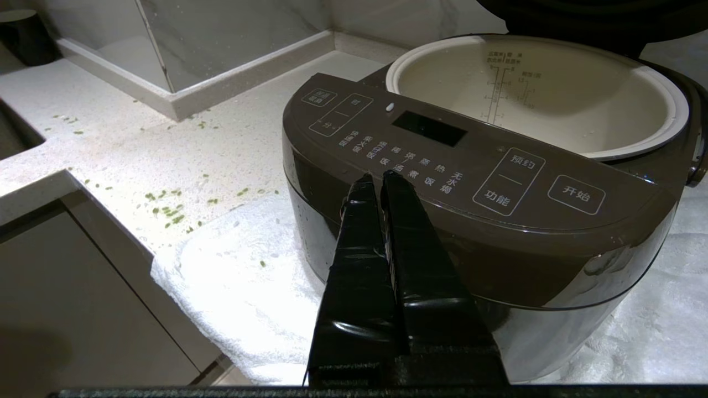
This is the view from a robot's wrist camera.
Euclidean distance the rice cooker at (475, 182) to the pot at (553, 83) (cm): 29
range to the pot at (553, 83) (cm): 39
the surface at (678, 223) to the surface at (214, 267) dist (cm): 50
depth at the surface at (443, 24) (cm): 65
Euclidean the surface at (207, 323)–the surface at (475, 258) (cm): 27
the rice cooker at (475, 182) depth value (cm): 17
